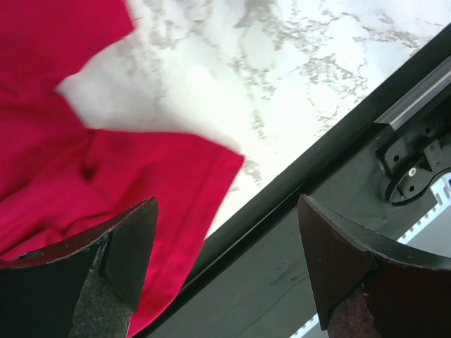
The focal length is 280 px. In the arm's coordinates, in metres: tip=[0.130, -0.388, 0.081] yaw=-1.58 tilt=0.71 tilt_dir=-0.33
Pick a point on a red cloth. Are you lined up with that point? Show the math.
Red cloth: pixel (69, 176)
Spot straight below the gripper: (204, 177)
Gap right in the picture ≈ -0.091 m
Gap up in the picture ≈ 0.008 m
Picture right, in the arm's axes = (cos(yaw), sin(yaw)) = (cos(-1.58), sin(-1.58)) = (-0.009, -1.000)
Picture up, in the arm's axes = (-sin(yaw), cos(yaw)) = (1.000, -0.009)
Move = gap right × picture right + gap up × picture up = -0.091 × (-0.009, -1.000) + 0.008 × (1.000, -0.009) = (0.009, 0.091) m
Target = tip + move = (0.130, -0.388) + (0.009, 0.091) = (0.139, -0.297) m
Distance to move = √(0.009² + 0.091²) = 0.091 m
Lined up (within 0.02 m)? 0.091 ≥ 0.02, so no
